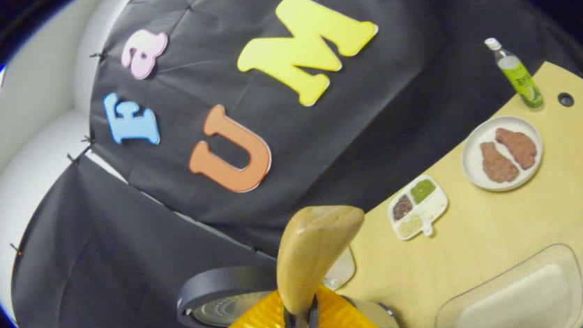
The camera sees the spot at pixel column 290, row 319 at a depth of 3.4 in.
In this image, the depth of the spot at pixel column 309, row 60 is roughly 22.5 in.
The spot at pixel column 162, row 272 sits 31.1 in from the camera.
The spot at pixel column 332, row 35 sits 20.5 in from the camera.
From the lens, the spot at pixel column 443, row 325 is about 8.7 in away.
